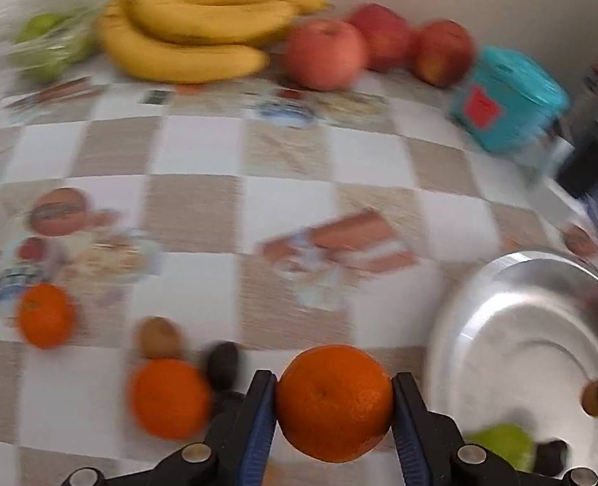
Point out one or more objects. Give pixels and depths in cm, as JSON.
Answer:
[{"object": "steel bowl", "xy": [541, 333], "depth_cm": 24.3}, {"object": "small brown fruit", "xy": [160, 337], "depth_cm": 18.4}, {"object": "checked tablecloth", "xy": [198, 190], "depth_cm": 26.0}, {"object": "teal box", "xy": [507, 99], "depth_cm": 29.6}, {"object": "smaller orange", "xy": [46, 315], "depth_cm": 17.2}, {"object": "dark fruit", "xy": [223, 363], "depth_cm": 18.2}]

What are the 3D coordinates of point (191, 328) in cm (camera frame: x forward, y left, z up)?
(21.0, 6.2, -4.8)

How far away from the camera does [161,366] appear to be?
0.549ft

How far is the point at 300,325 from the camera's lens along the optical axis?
221 millimetres

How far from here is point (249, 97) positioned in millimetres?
322

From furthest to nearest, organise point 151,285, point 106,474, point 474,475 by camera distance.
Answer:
point 151,285 > point 106,474 > point 474,475

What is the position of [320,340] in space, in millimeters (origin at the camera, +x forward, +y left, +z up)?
(218, -12, -57)

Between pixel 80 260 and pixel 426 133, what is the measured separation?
307 millimetres

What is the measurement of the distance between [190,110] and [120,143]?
0.065m

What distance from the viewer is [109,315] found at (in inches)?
8.10

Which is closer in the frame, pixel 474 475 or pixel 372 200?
pixel 474 475

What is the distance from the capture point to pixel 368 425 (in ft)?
0.329

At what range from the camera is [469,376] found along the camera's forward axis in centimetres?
21.7

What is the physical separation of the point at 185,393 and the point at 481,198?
0.908 feet

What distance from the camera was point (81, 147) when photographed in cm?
26.7

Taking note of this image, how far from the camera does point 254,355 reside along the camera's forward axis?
20.8 cm

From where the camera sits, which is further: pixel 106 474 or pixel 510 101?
pixel 510 101

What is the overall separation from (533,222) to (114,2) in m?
0.449
